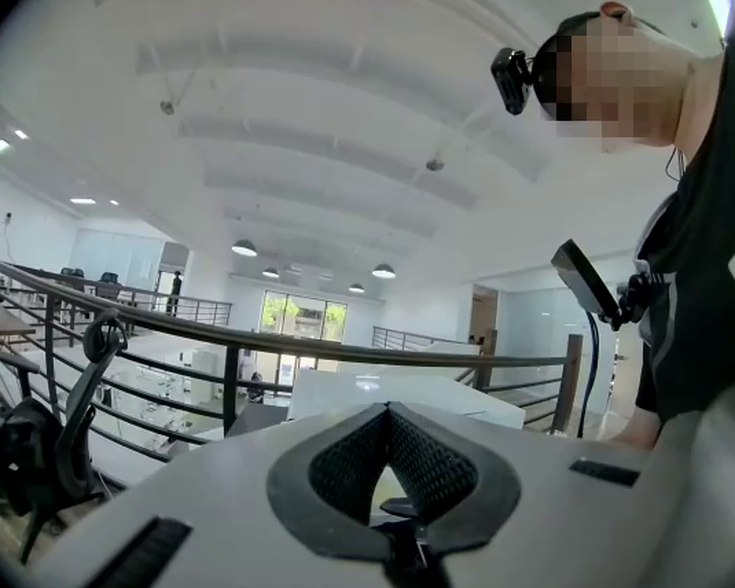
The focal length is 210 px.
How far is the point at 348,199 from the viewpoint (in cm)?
452.6

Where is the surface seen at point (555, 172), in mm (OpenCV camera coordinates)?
(2702, -1830, 2094)

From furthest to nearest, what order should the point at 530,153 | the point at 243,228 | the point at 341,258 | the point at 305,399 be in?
the point at 341,258
the point at 243,228
the point at 530,153
the point at 305,399

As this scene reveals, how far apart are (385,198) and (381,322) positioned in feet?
15.12

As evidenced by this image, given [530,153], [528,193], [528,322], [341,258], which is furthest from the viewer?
[341,258]

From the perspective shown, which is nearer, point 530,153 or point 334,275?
point 530,153

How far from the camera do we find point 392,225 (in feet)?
16.26

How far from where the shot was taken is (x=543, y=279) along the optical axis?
3496 millimetres

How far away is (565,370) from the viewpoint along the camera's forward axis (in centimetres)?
165.9

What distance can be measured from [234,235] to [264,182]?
2.36 meters

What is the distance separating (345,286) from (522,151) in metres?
6.25

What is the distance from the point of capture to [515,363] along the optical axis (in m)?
1.31

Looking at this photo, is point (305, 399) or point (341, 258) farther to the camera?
point (341, 258)

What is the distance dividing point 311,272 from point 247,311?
2446 mm

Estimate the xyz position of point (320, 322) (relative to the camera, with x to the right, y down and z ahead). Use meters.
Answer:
(-1.611, 0.963, 7.082)

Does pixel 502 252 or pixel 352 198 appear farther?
pixel 352 198

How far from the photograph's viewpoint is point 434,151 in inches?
110.00

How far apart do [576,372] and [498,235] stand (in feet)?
8.07

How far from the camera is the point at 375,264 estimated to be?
7.19 metres

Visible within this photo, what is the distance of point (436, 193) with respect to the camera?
3.56 meters

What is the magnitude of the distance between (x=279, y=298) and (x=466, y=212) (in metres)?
6.10

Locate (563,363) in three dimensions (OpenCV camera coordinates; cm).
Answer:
(209.8, 75.1, 161.6)

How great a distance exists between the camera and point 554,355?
3.25m
